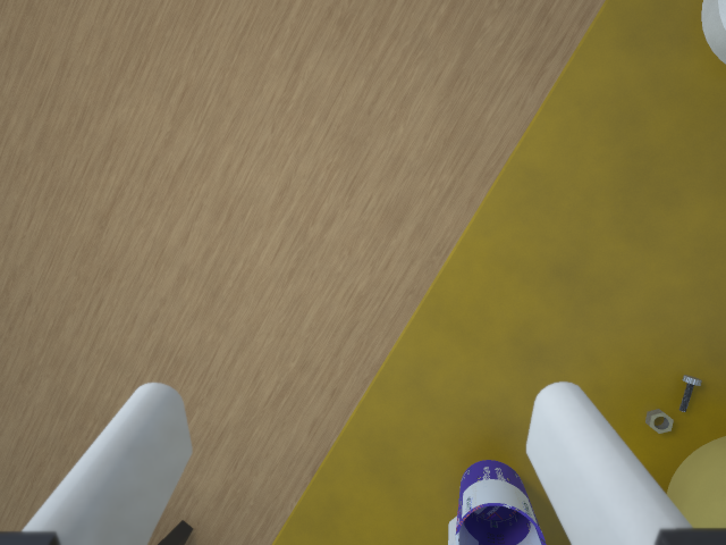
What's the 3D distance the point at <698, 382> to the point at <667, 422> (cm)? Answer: 3.4
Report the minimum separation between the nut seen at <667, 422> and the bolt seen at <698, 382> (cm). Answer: 0.7
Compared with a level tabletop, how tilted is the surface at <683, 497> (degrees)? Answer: 77
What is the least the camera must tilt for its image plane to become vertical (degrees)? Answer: 76
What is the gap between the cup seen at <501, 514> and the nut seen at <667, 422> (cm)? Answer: 9.3
